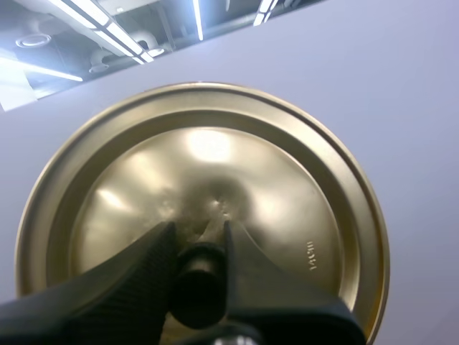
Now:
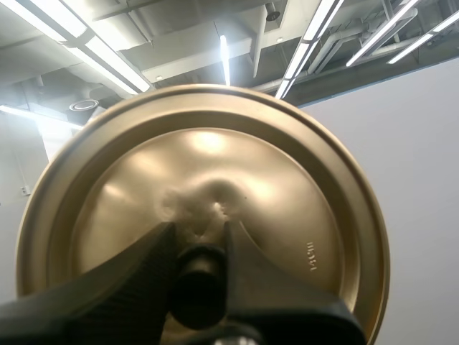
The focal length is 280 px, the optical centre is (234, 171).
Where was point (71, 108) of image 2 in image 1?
[18, 44]
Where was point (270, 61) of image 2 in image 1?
out of view
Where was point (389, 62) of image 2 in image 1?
out of view
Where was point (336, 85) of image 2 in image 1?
hidden
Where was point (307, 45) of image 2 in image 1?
out of view
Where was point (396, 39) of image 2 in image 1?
out of view
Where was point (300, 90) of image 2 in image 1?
hidden
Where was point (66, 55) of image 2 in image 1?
out of view
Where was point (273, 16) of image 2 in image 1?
out of view
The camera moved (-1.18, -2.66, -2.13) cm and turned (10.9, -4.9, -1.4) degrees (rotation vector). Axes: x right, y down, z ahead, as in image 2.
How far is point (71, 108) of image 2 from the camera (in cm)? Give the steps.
Same point in image 1: (18, 44)
Lens distortion: small
Without the rotation = (18, 44) rotated by (-10.9, 4.9, 1.4) degrees = (68, 105)
Parallax in x = 68 - 71 = -3 px, too small to triangulate
Estimated depth: about 253.4 cm
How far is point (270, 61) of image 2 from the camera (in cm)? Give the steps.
Same point in image 1: out of view, so can't triangulate
Estimated depth: about 330.1 cm
